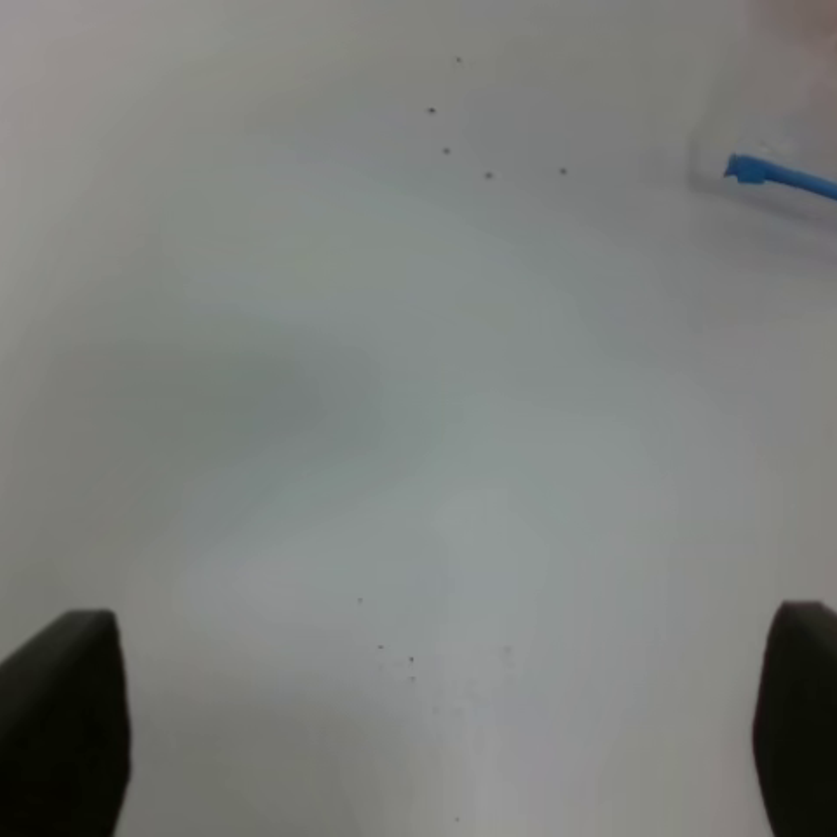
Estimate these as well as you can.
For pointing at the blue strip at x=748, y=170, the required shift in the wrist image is up.
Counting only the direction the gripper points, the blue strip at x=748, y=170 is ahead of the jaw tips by 25 centimetres.
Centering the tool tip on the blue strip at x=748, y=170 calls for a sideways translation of 11 centimetres to the right.
